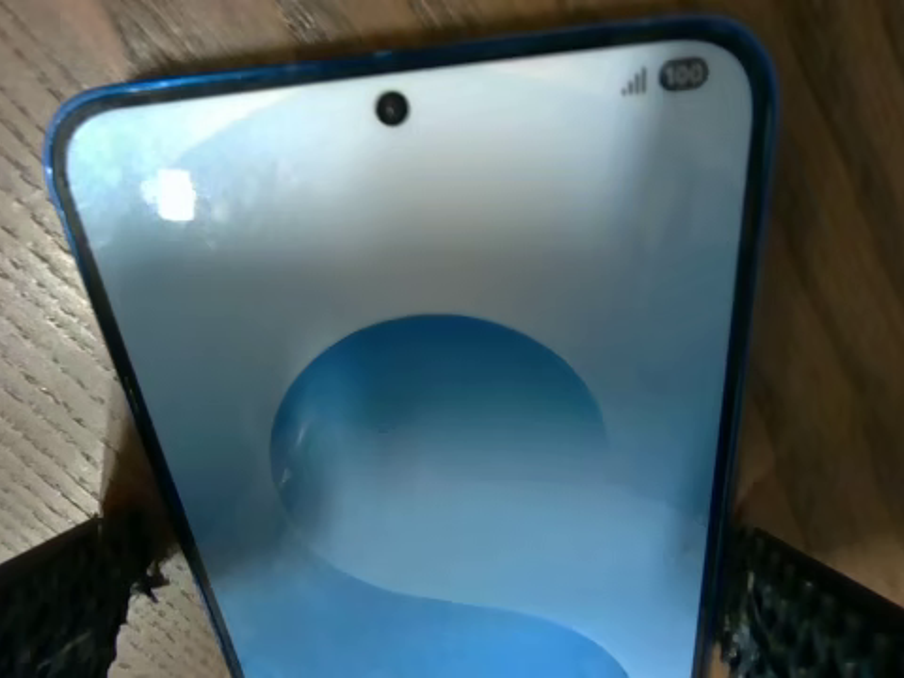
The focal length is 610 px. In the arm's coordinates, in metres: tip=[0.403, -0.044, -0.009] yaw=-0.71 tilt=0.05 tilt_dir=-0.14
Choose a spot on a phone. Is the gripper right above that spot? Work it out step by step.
Phone: at (415, 243)
Going straight down, the gripper lands at: (420, 555)
Gap right in the picture: about -0.001 m
Gap up in the picture: about 0.050 m
Picture right, in the arm's axes = (cos(yaw), sin(yaw)) = (cos(-0.71), sin(-0.71)) = (0.758, -0.652)
Picture up, in the arm's axes = (-sin(yaw), cos(yaw)) = (0.652, 0.758)
Move = gap right * picture right + gap up * picture up = -0.001 * (0.758, -0.652) + 0.050 * (0.652, 0.758) = (0.032, 0.039) m
New position = tip + move = (0.403, -0.044) + (0.032, 0.039) = (0.435, -0.005) m
Distance to move = sqrt(0.032^2 + 0.039^2) = 0.050 m
Lined up (within 0.02 m)? 0.050 >= 0.02, so no
